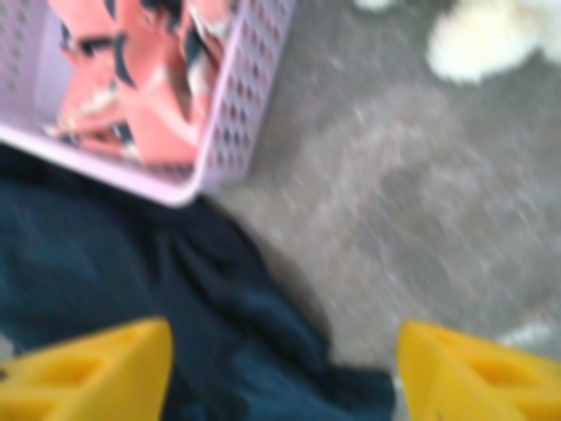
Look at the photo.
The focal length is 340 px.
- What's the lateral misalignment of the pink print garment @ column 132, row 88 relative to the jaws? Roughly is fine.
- left 85 mm
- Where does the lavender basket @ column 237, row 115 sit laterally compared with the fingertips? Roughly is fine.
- left 28 mm
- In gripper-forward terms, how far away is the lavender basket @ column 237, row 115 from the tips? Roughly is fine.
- 143 mm
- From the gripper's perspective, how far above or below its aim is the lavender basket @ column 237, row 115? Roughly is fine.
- up 32 mm
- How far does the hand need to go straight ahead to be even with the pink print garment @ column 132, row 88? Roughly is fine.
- 131 mm
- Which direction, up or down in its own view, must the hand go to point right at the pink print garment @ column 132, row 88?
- up
